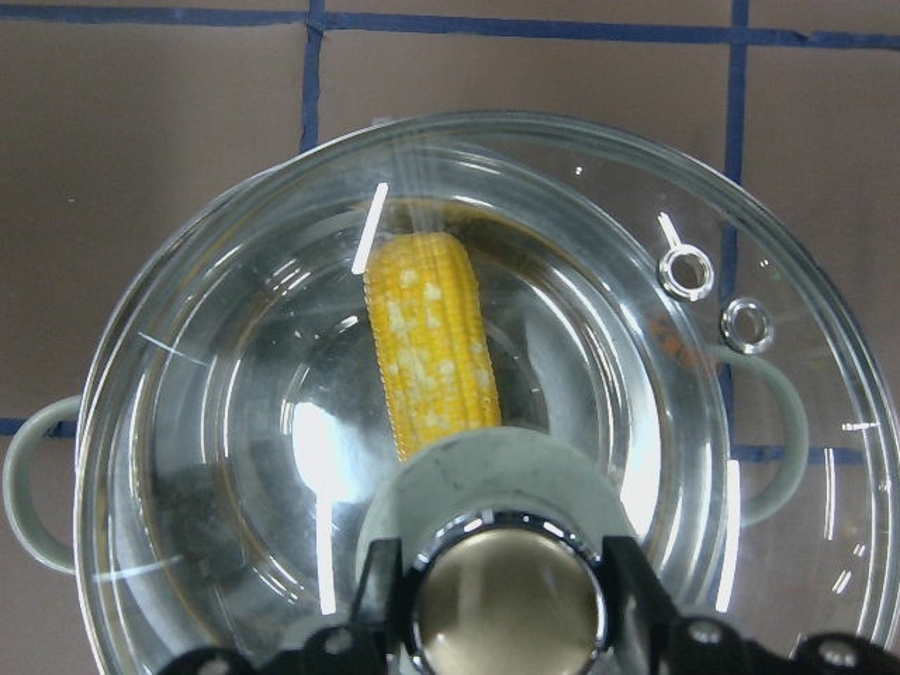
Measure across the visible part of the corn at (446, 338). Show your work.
Physical size ≈ 4.7 cm
Edge pixels: (378, 352), (484, 331)
Size in pixels = √((484 - 378)² + (352 - 331)²) = 108 px
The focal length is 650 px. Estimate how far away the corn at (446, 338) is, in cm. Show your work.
Depth = focal length · physical size / size in pixels = 650 · 4.7 / 108 = 28.3 cm
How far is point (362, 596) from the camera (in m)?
0.128
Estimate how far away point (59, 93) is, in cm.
36.8
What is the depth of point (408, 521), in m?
0.153
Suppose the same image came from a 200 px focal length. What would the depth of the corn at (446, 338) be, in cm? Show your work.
Depth = focal length · physical size / size in pixels = 200 · 4.7 / 108 = 8.7 cm
